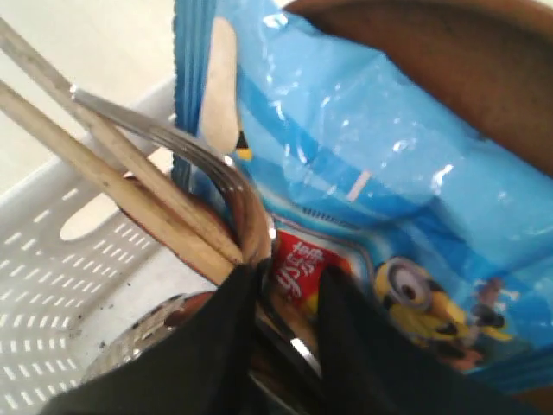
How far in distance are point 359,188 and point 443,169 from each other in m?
0.016

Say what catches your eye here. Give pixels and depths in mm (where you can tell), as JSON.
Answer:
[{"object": "chopsticks", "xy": [104, 165]}, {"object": "blue snack packet", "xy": [371, 173], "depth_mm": 87}, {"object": "brown plate", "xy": [432, 52]}, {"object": "steel cup", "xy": [139, 332]}]

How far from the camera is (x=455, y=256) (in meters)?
0.084

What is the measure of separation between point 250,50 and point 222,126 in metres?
0.020

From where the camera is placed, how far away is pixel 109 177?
0.098 metres

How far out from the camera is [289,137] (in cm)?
9.2

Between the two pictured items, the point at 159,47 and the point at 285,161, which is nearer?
the point at 285,161

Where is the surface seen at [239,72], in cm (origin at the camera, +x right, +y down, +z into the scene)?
(-0.8, -2.6, 9.5)

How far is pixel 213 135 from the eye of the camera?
0.105 m

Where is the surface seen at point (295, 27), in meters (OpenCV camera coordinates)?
(0.004, -0.034, 0.088)

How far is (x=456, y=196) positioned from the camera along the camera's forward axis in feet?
0.263

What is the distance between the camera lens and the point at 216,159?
4.10 inches

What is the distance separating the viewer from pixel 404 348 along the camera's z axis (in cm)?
7.6

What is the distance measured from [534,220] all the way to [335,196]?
37 millimetres

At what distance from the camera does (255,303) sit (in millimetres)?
115

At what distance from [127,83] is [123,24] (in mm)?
36

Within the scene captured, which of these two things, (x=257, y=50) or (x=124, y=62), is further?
(x=124, y=62)

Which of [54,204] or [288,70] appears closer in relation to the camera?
[288,70]
